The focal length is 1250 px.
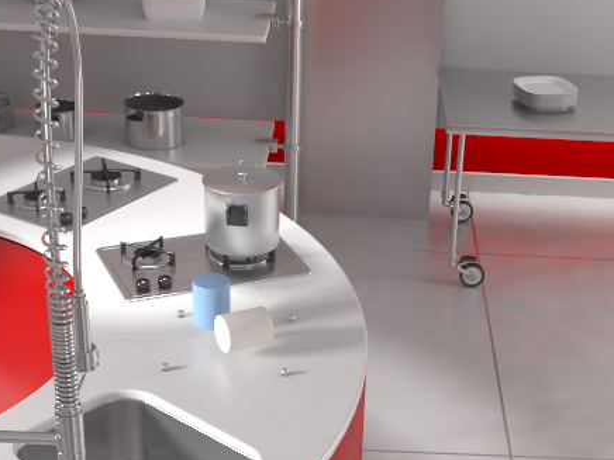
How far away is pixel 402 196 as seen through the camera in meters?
5.49

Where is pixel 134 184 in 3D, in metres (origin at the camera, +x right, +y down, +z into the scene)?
(-0.47, -0.12, 3.47)

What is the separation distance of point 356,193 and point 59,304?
3750 millimetres

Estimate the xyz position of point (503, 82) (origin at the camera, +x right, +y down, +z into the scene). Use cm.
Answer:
(80, -60, 511)

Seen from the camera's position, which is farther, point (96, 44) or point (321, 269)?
point (96, 44)

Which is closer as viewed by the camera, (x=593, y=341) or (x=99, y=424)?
(x=99, y=424)

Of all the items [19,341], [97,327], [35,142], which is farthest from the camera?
[35,142]

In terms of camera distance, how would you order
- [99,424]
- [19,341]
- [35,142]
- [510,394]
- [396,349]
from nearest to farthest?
[99,424] → [19,341] → [35,142] → [510,394] → [396,349]

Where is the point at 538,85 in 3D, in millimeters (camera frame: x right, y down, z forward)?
(908, -566, 4908)

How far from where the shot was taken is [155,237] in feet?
10.4

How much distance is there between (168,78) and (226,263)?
254 cm

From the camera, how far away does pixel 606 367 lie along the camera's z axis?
4.37 meters

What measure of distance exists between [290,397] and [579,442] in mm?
1735

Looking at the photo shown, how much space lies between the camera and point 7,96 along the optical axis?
528 centimetres

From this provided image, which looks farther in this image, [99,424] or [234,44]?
[234,44]

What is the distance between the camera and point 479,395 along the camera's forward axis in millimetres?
4176

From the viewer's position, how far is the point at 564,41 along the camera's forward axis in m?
5.25

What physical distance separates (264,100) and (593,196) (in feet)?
5.32

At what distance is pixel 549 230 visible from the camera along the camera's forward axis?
5462mm

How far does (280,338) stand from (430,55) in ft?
9.03

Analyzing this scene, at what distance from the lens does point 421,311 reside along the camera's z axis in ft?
15.5

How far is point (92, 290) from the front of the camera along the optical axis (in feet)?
9.52

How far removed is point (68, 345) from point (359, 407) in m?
0.88
